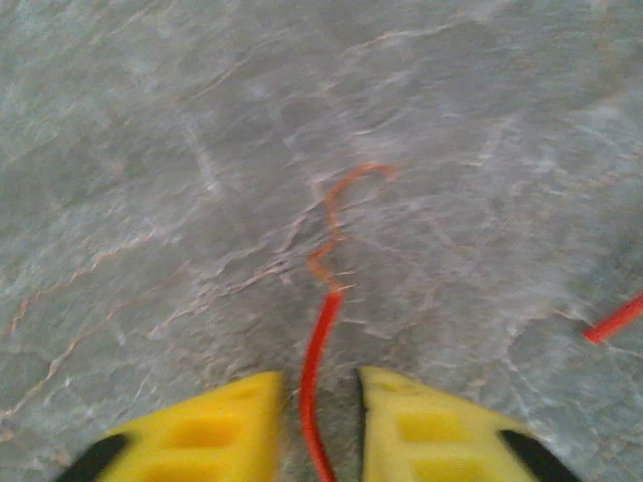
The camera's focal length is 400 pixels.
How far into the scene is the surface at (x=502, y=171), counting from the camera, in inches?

3.8 inches.

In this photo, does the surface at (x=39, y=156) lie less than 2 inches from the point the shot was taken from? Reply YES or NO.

NO.

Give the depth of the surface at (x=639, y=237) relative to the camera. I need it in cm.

9.7 centimeters.

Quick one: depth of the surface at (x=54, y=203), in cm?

9.6 centimeters.

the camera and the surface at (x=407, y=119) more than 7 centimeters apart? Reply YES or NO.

YES.

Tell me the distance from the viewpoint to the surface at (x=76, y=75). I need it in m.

0.097 meters.

